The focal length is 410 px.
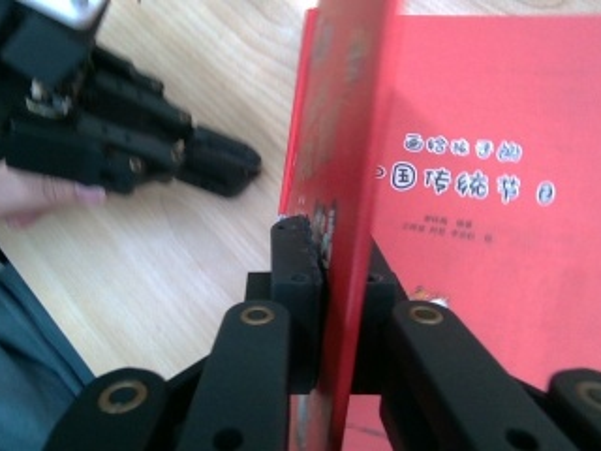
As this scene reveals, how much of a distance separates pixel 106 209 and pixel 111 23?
128mm

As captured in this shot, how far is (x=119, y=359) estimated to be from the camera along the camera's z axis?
274 millimetres

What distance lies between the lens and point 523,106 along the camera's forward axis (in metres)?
0.207

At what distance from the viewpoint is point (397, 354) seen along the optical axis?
68 millimetres

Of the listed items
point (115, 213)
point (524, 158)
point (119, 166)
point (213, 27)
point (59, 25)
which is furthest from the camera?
point (115, 213)

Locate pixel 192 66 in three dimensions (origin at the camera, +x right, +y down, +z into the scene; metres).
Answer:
(-0.069, -0.101, 0.257)

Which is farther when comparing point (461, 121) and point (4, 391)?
point (4, 391)

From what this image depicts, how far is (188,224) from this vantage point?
0.849 ft

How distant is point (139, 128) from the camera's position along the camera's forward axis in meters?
0.203

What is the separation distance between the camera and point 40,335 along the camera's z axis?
317mm

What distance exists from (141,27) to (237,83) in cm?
8.3

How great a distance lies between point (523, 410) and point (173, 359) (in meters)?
0.248

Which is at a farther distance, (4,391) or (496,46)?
(4,391)

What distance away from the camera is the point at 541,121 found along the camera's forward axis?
0.673ft

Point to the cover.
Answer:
(346,141)

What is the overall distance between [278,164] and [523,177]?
0.129 meters

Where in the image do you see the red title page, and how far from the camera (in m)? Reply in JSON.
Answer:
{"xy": [523, 188], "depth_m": 0.207}

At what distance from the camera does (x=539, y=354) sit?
207mm

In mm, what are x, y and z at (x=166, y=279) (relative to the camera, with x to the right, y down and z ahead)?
(-88, 35, 263)
